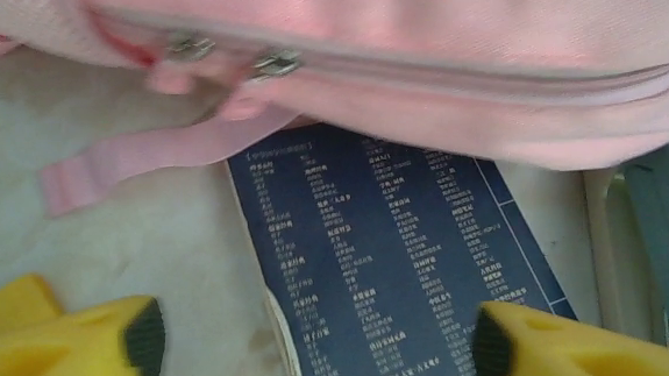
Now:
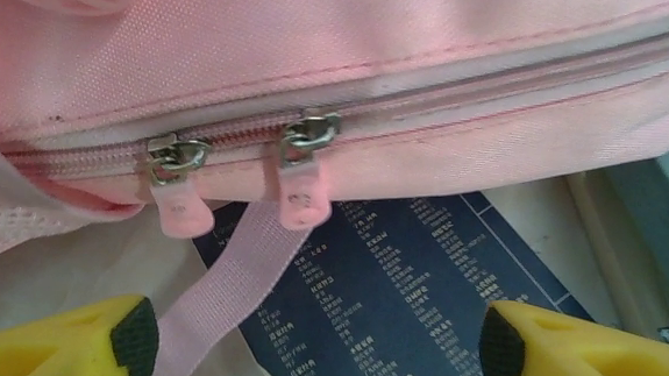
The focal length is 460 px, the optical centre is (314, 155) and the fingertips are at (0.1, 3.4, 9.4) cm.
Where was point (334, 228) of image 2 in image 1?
[360, 181]
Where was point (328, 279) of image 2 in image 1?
[346, 227]
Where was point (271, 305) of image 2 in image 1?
[288, 237]
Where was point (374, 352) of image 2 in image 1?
[374, 303]
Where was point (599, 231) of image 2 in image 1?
[607, 249]
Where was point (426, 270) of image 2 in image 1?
[438, 243]
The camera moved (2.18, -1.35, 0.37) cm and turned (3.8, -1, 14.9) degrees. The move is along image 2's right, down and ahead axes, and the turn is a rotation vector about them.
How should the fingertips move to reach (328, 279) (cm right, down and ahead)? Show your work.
In image 1: (346, 227)
Lens distortion: small
Without the rotation = (346, 227) rotated by (-3.8, 1, -14.9) degrees = (376, 247)
Disparity in x = 376 - 328 = 48 px
Pixels from centre = 376 - 314 = 62 px
Depth = (focal length * move right - pixels from centre * move ahead) / disparity = (460 * 2.18 - 62 * 0.37) / 48 = (1002.8 - 22.94) / 48 = 979.86 / 48 = 20.4 cm
Right of the camera = (x - centre x) * depth / focal length = (328 - 314) * 20.4 / 460 = 0.6 cm
Down from the camera = (y - centre y) * depth / focal length = (279 - 155) * 20.4 / 460 = 5.5 cm
Offset = (right, down, depth) - fingertips = (0.6, 5.5, 20.4) - (0.1, 3.4, 9.4) = (0.5, 2.1, 11.0) cm
Would closing now pinch that exact spot? no
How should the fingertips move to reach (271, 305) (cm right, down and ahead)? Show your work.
In image 1: (288, 237)
Lens distortion: small
Without the rotation = (288, 237) rotated by (-3.8, 1, -14.9) degrees = (322, 271)
Disparity in x = 322 - 271 = 51 px
Pixels from centre = 322 - 314 = 8 px
Depth = (focal length * move right - pixels from centre * move ahead) / disparity = (460 * 2.18 - 8 * 0.37) / 51 = (1002.8 - 2.96) / 51 = 999.84 / 51 = 19.6 cm
Right of the camera = (x - centre x) * depth / focal length = (271 - 314) * 19.6 / 460 = -1.8 cm
Down from the camera = (y - centre y) * depth / focal length = (305 - 155) * 19.6 / 460 = 6.4 cm
Offset = (right, down, depth) - fingertips = (-1.8, 6.4, 19.6) - (0.1, 3.4, 9.4) = (-1.9, 3.0, 10.2) cm
Would closing now pinch that exact spot? no
